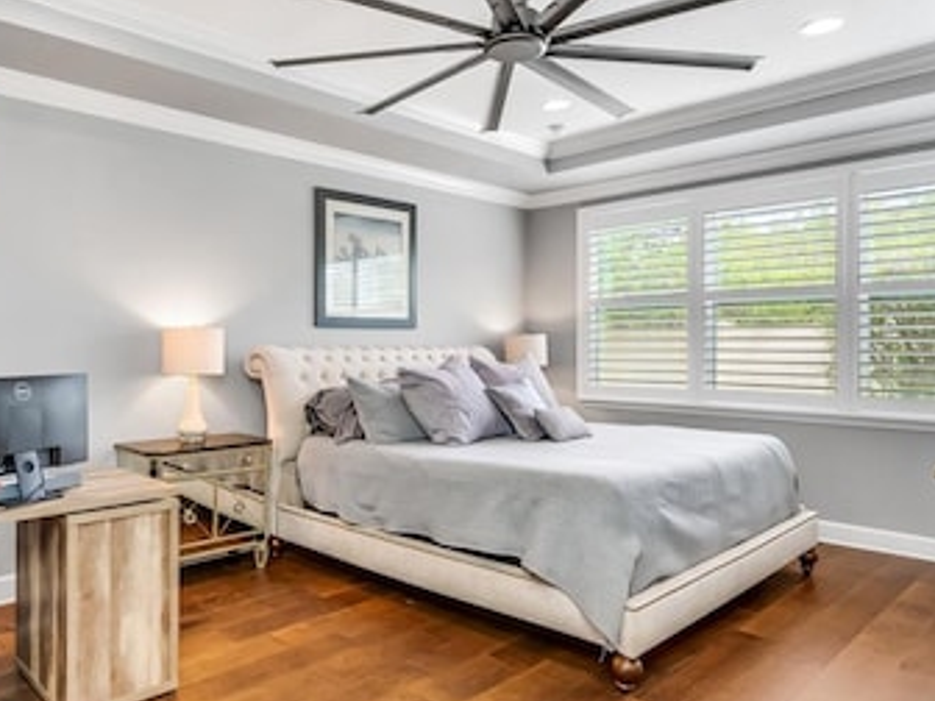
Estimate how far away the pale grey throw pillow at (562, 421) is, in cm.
383.4
